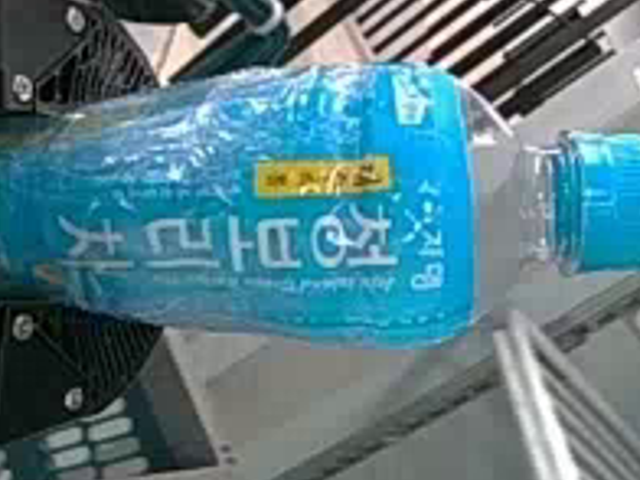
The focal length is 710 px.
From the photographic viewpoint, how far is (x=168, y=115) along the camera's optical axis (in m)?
0.13

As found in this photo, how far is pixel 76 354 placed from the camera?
14.7cm

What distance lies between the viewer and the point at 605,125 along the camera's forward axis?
0.890 ft

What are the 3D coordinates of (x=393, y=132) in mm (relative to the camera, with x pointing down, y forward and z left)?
(-17, 108, -11)

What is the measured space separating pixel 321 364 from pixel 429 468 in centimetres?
10.6

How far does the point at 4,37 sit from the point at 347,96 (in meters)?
0.07

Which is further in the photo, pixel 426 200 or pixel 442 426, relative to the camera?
pixel 442 426

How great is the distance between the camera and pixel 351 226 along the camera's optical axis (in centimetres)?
11.0

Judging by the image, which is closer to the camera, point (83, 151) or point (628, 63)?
point (83, 151)

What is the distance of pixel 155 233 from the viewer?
0.399 ft

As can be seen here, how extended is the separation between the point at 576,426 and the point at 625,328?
6.2cm

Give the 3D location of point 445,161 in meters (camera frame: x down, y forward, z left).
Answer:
(-0.012, 0.108, -0.020)

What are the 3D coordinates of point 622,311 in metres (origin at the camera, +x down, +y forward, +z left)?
(0.035, 0.332, -0.146)

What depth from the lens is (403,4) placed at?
4047 millimetres

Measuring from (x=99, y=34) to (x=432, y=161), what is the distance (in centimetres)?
8.7

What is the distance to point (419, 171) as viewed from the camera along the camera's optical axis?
0.353 feet

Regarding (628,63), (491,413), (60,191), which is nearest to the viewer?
(60,191)

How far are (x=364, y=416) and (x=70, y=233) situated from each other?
270 millimetres

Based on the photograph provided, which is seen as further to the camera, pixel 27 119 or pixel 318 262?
pixel 27 119

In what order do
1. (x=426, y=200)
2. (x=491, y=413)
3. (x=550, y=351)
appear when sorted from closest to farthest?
(x=426, y=200) < (x=550, y=351) < (x=491, y=413)

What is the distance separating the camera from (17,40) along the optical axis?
136 millimetres

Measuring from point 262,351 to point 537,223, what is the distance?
23.6 centimetres

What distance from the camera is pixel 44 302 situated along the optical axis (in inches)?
5.48
